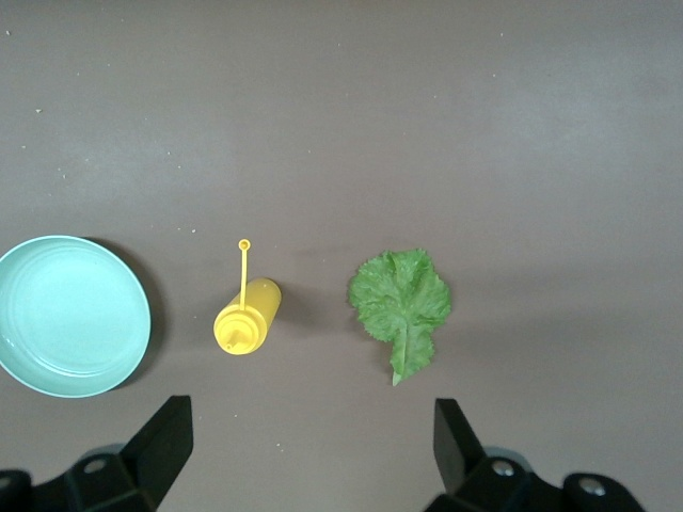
The distance from the fingertips to the lettuce leaf is 13.5 inches.
